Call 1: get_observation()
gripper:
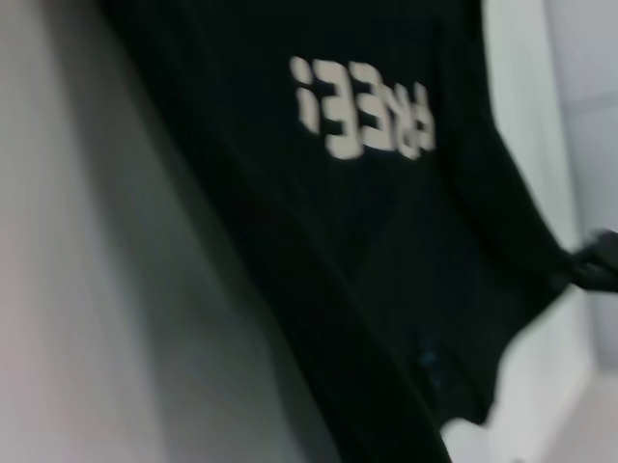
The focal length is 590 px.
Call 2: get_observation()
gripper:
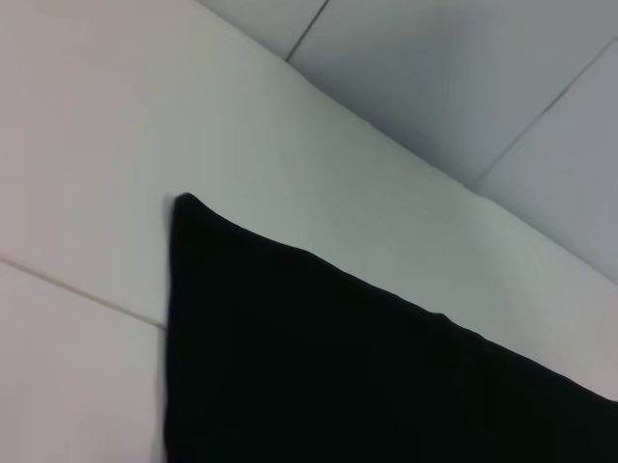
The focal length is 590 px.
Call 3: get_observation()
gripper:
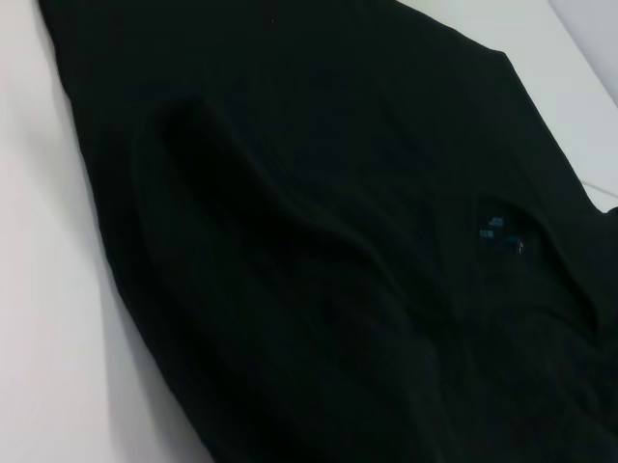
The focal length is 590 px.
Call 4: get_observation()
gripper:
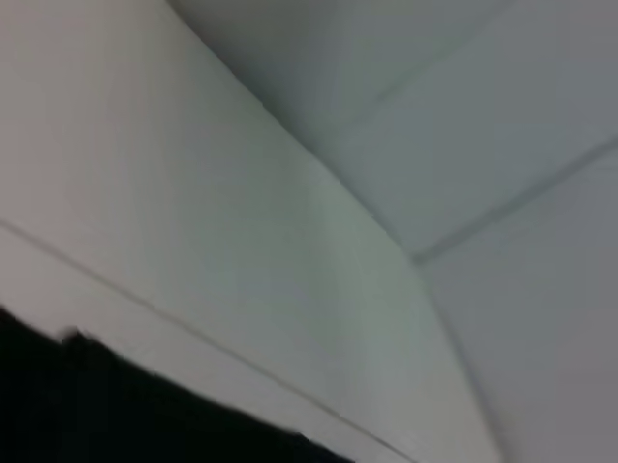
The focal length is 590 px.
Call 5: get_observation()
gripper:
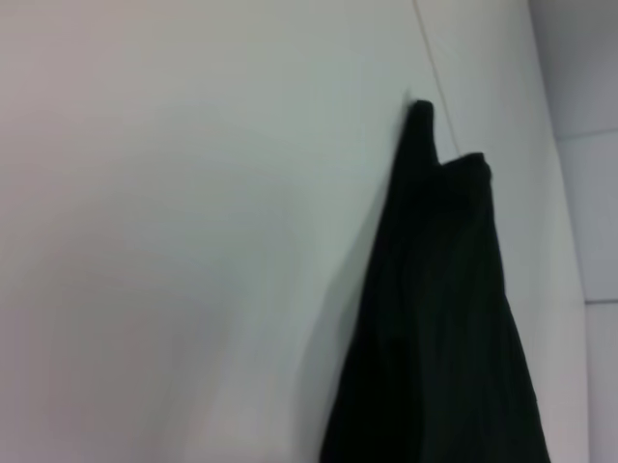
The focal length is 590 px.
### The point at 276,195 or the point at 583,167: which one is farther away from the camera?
The point at 583,167.

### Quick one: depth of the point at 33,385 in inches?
4.3 inches.

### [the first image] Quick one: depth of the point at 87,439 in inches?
6.9 inches.

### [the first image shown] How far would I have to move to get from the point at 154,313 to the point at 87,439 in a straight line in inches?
1.8 inches.

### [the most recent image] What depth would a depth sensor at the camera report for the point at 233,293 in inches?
6.6 inches.

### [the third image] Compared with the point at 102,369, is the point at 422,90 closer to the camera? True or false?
False.

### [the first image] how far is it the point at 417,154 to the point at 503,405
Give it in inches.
9.1 inches.

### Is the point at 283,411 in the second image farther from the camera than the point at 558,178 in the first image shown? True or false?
False.

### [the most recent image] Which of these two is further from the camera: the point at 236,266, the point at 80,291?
The point at 236,266.

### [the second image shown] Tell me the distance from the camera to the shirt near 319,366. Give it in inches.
13.7 inches.

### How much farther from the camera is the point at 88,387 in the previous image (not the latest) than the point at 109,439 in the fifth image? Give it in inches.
6.1 inches.

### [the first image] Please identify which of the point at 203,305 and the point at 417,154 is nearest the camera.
The point at 203,305.

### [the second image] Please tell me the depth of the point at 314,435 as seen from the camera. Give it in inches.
11.9 inches.

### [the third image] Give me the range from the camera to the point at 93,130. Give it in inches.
9.2 inches.

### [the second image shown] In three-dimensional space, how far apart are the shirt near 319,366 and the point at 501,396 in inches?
7.6 inches.

